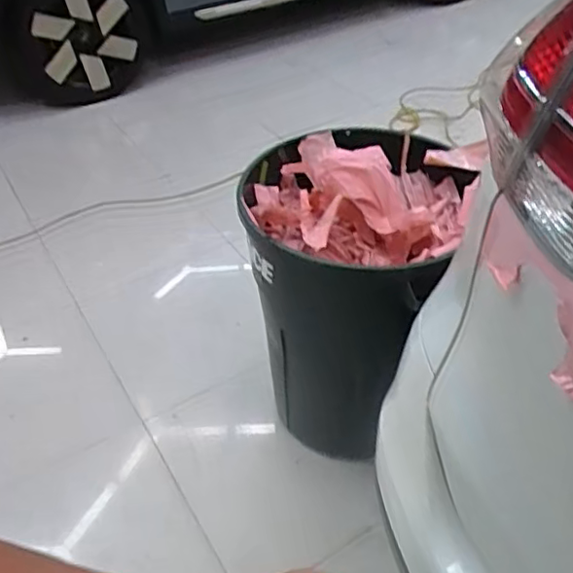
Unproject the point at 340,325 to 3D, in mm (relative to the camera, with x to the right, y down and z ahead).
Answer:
(114, 83, 1310)

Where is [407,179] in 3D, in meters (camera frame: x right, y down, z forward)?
(0.281, -0.249, 1.431)

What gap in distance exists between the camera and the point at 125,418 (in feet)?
6.01

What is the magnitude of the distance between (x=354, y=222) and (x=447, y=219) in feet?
0.67

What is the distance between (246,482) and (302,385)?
0.39 metres

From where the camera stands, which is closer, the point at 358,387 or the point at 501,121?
the point at 501,121

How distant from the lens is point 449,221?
1299 millimetres

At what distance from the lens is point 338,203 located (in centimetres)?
125.7

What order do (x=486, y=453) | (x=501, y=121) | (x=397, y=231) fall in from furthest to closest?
1. (x=397, y=231)
2. (x=486, y=453)
3. (x=501, y=121)

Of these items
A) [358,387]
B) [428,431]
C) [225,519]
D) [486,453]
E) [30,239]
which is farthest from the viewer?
[30,239]

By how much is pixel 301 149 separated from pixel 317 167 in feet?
0.54

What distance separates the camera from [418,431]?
2.845 ft

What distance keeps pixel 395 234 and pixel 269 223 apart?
273 mm

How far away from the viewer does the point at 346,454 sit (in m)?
1.61

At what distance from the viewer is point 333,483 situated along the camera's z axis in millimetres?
1655

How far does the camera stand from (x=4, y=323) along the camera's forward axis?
217.9cm

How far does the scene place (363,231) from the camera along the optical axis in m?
1.29

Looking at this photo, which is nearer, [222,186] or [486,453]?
[486,453]

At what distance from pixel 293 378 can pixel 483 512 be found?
80.9 centimetres

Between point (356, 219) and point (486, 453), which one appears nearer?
point (486, 453)

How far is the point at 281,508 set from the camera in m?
1.69

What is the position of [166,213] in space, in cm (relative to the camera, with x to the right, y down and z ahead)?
(-51.6, -31.5, 265.3)

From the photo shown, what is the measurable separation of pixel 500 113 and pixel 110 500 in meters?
1.54
